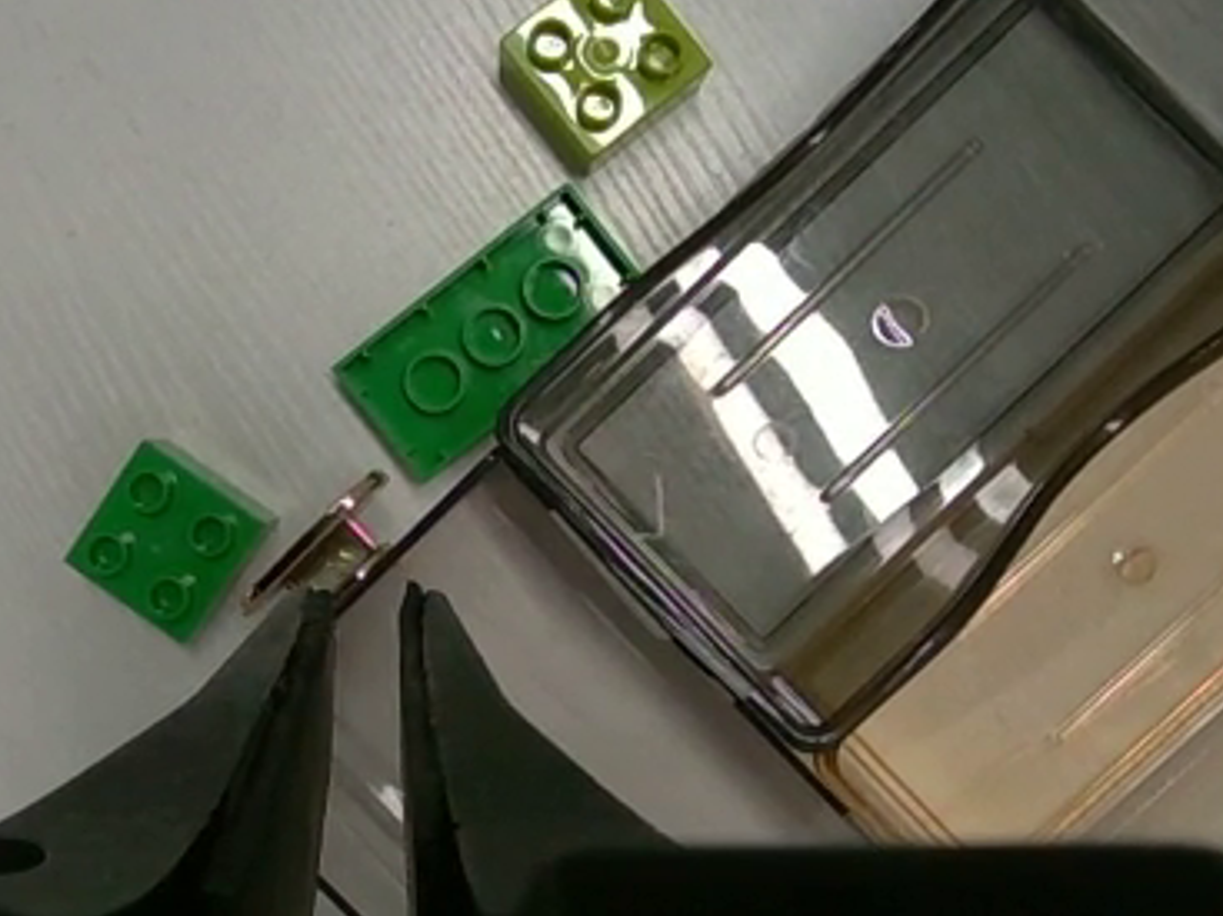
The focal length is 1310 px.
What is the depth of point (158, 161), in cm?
29.1
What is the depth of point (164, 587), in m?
0.28
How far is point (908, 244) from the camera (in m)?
0.28
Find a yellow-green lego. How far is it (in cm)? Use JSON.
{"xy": [601, 58], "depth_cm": 26.6}
